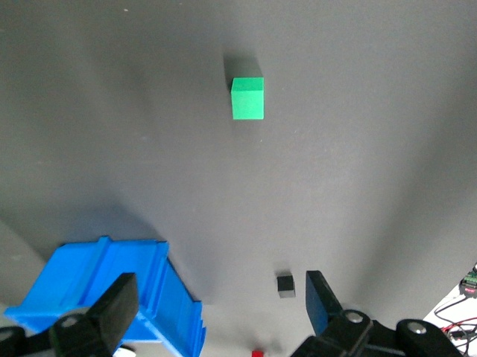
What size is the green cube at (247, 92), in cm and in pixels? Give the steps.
Real size ≈ 4.7 cm
Endpoints: (247, 77), (247, 119)
Apparent size = 119 - 77 = 42 px
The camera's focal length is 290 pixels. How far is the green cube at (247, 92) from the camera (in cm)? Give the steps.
Depth = focal length * real size / apparent size = 290 * 4.7 / 42 = 32.5 cm
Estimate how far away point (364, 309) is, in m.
0.720
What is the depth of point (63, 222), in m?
0.550
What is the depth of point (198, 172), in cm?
43.8
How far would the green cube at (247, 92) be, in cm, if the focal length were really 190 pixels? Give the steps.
Depth = focal length * real size / apparent size = 190 * 4.7 / 42 = 21.3 cm
